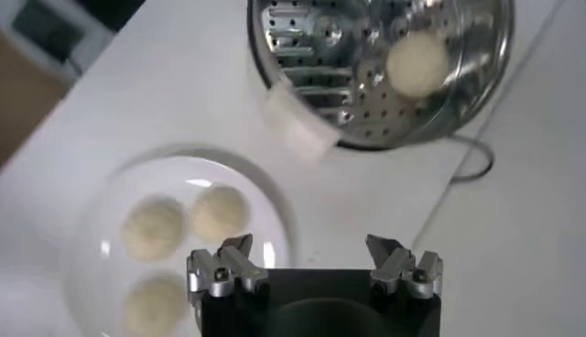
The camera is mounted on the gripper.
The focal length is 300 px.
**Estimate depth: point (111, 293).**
39.7cm.

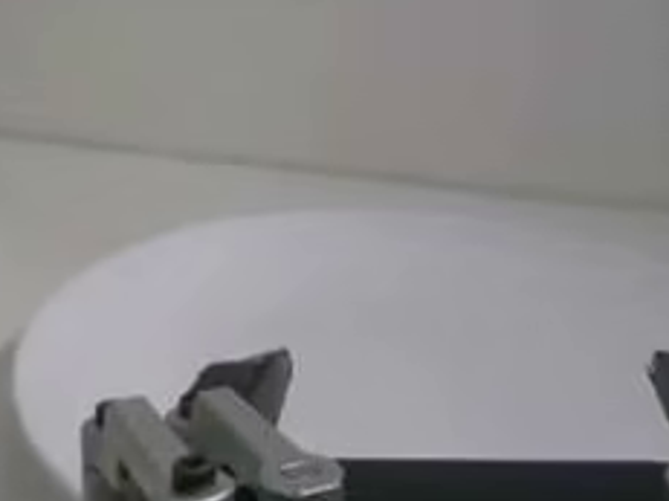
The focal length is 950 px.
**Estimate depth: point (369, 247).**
47.7cm.

